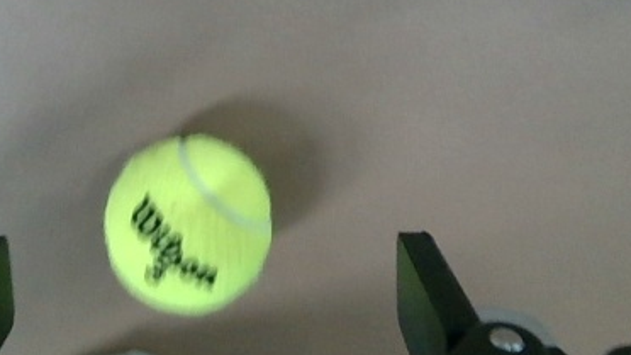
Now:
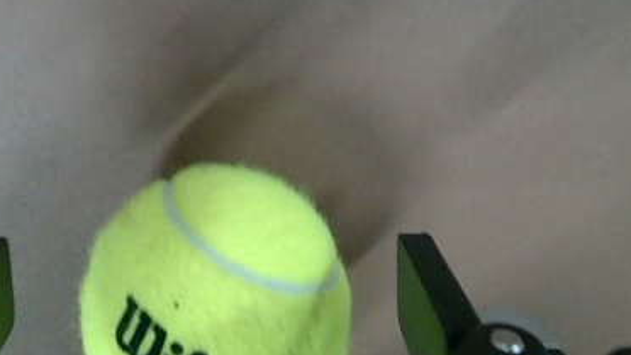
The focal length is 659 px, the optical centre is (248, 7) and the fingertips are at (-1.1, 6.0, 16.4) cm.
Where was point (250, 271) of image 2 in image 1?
[217, 199]
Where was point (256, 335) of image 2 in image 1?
[212, 234]
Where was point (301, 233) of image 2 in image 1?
[252, 189]
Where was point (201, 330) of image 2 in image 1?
[183, 220]
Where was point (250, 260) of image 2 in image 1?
[218, 193]
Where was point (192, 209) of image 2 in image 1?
[194, 157]
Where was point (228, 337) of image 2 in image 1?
[197, 229]
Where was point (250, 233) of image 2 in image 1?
[222, 179]
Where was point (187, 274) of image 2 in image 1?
[184, 190]
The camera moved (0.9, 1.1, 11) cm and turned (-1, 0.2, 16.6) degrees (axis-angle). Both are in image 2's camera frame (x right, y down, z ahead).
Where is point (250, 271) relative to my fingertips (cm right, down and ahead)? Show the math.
Match in image 1: (217, 199)
Lens distortion: small
With the camera's turn undone = (217, 199) rotated by (1, -0.2, -16.6) degrees = (269, 188)
Parallax in y = 188 − 271 = -83 px
Pixels from centre = 188 − 7 = 181 px
Depth = (focal length × move down − pixels from centre × move ahead) / parallax = (659 × 1.1 − 181 × 11) / (-83) = (724.9 − 1991) / (-83) = -1266.1 / (-83) = 15.3 cm
Right of the camera = (x − centre x) × depth / focal length = (250 − 248) × 15.3 / 659 = 0.0 cm
Down from the camera = (y − centre y) × depth / focal length = (271 − 7) × 15.3 / 659 = 6.1 cm
From the fingertips = (right, down, depth) − fingertips = (0.0, 6.1, 15.3) − (-1.1, 6.0, 16.4) = (1.1, 0.1, -1.1) cm
Would the fingertips close on that exact spot? yes
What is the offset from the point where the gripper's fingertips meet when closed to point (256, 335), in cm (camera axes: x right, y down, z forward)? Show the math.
Match in image 1: (212, 234)
Lens distortion: small
With the camera's turn undone = (212, 234) rotated by (1, -0.2, -16.6) degrees = (274, 223)
Parallax in y = 223 − 335 = -112 px
Pixels from centre = 223 − 7 = 216 px
Depth = (focal length × move down − pixels from centre × move ahead) / parallax = (659 × 1.1 − 216 × 11) / (-112) = (724.9 − 2376) / (-112) = -1651.1 / (-112) = 14.7 cm
Right of the camera = (x − centre x) × depth / focal length = (256 − 248) × 14.7 / 659 = 0.2 cm
Down from the camera = (y − centre y) × depth / focal length = (335 − 7) × 14.7 / 659 = 7.3 cm
From the fingertips = (right, down, depth) − fingertips = (0.2, 7.3, 14.7) − (-1.1, 6.0, 16.4) = (1.3, 1.3, -1.7) cm
Would the fingertips close on that exact spot? maybe
